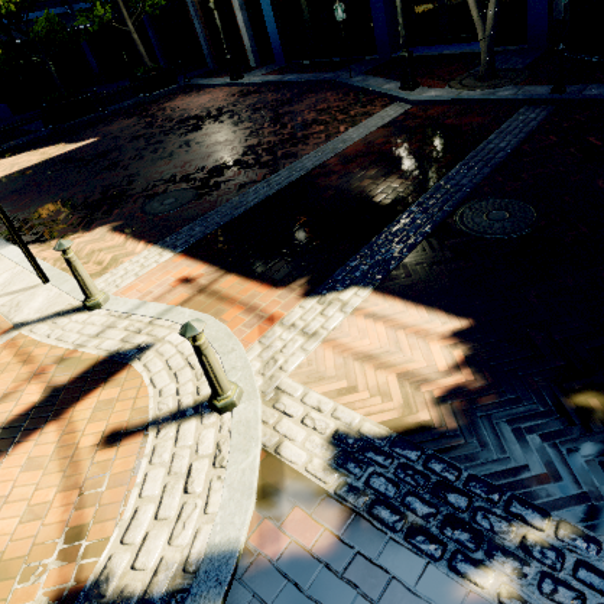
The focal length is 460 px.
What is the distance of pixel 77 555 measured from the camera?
3488mm

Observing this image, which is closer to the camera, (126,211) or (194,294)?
(194,294)

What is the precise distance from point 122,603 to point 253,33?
2036 centimetres

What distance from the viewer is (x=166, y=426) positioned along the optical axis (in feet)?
13.6

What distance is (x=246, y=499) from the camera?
3.39 meters

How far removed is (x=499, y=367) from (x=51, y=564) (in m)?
3.46

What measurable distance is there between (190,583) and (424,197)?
5.09 metres

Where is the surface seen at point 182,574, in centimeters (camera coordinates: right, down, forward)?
(-70, 163, 314)

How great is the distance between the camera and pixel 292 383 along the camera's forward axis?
4.17 metres

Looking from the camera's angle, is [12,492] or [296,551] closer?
[296,551]

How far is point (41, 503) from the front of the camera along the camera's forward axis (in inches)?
154

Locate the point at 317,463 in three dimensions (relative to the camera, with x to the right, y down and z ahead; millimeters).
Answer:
(132, 1135, 3498)

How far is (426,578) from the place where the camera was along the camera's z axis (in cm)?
273

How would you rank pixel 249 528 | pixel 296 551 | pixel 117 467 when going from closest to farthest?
pixel 296 551 < pixel 249 528 < pixel 117 467

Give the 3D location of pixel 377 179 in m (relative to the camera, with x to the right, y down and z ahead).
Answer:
(1.23, -1.97, 7.11)

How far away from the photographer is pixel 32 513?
386cm

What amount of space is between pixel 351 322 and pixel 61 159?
11.7 m

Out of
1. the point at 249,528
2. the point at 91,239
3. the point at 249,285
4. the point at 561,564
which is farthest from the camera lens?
the point at 91,239

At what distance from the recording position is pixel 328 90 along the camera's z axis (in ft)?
42.4

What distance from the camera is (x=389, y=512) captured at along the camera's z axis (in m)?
3.07

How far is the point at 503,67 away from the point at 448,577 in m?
11.3

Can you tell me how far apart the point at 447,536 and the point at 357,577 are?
57 centimetres

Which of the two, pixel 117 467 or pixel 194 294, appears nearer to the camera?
pixel 117 467
